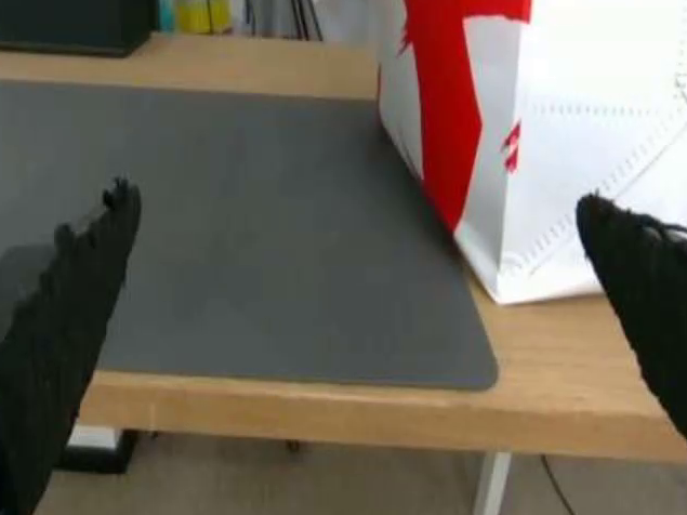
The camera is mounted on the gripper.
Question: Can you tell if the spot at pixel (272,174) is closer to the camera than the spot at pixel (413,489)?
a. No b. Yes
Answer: b. Yes

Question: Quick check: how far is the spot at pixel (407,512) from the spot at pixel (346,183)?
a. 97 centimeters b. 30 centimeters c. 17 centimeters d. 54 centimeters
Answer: a. 97 centimeters

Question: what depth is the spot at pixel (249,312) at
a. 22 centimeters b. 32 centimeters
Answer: b. 32 centimeters

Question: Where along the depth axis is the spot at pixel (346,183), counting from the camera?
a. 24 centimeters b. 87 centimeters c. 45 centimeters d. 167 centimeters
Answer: c. 45 centimeters

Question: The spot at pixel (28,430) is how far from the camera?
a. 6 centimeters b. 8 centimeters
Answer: b. 8 centimeters

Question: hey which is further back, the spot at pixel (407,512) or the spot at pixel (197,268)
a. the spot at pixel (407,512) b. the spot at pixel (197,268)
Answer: a. the spot at pixel (407,512)

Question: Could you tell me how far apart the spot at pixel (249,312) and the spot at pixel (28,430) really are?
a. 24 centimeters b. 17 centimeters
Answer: a. 24 centimeters

